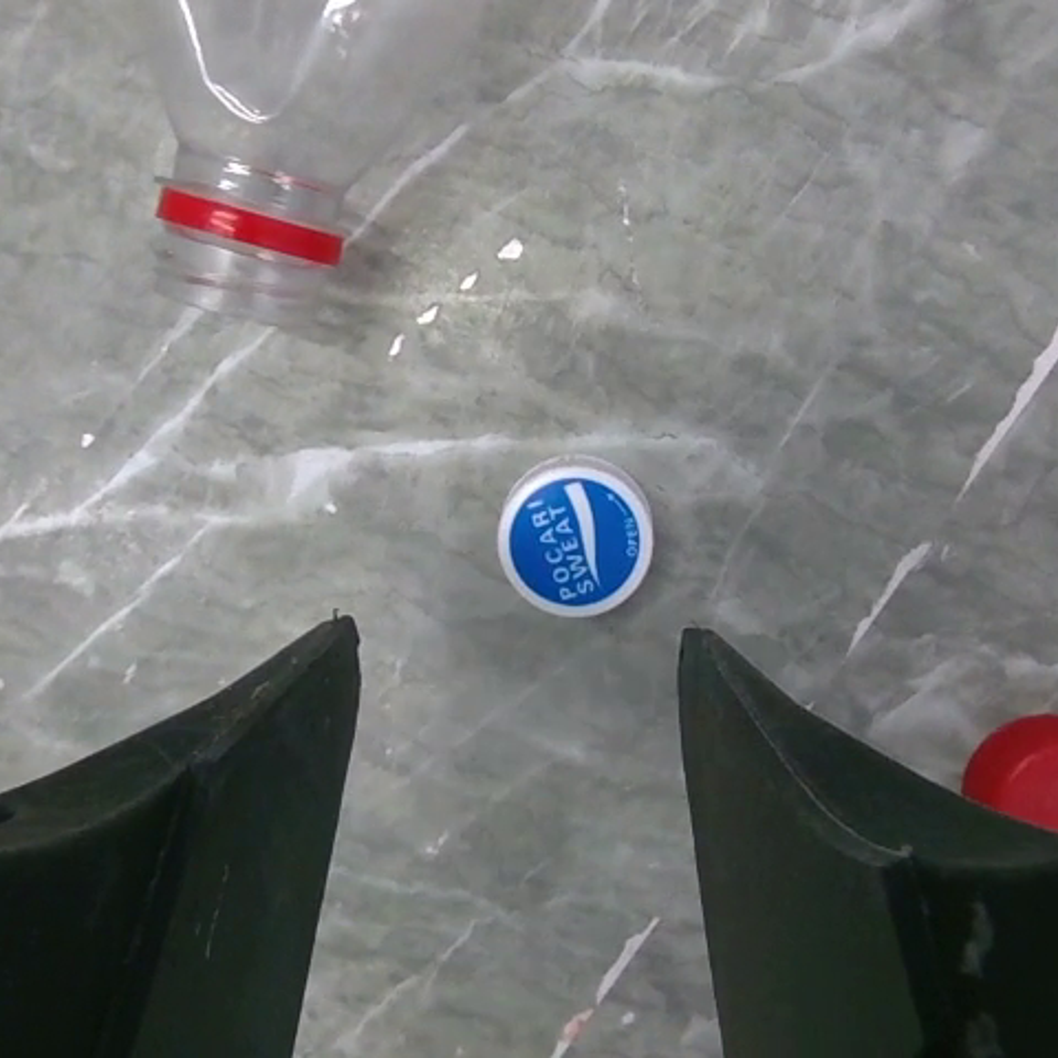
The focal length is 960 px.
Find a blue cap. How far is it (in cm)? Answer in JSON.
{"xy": [576, 538], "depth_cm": 18.0}
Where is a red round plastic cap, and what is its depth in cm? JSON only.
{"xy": [1050, 772], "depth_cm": 18.9}
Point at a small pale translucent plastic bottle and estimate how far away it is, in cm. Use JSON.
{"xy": [296, 78], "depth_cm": 14.8}
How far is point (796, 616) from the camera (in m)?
0.196
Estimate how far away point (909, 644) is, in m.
0.196
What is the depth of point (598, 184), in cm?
18.3
